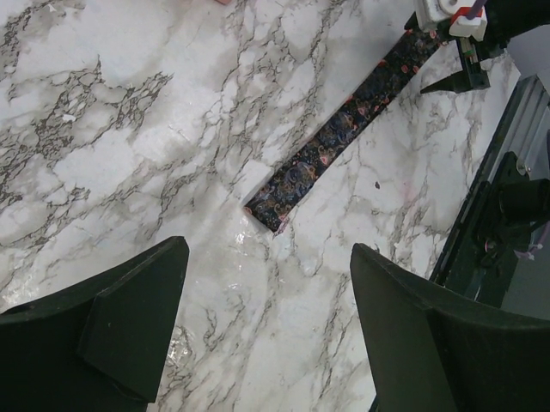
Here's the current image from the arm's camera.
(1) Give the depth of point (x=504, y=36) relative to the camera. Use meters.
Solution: Its depth is about 0.332 m.
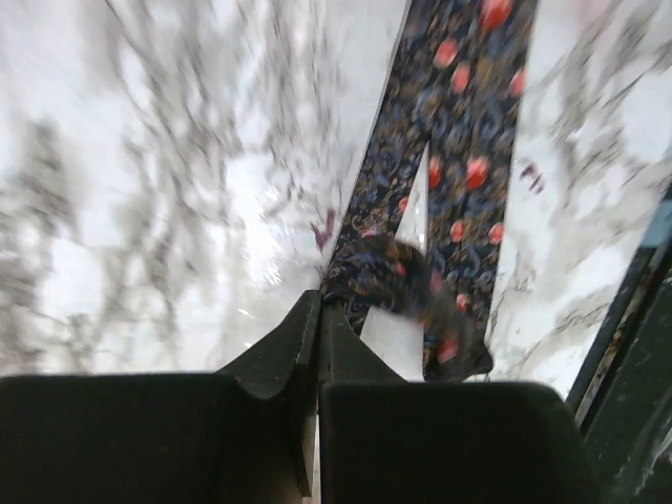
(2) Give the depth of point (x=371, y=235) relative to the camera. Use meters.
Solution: Its depth is about 0.252 m.
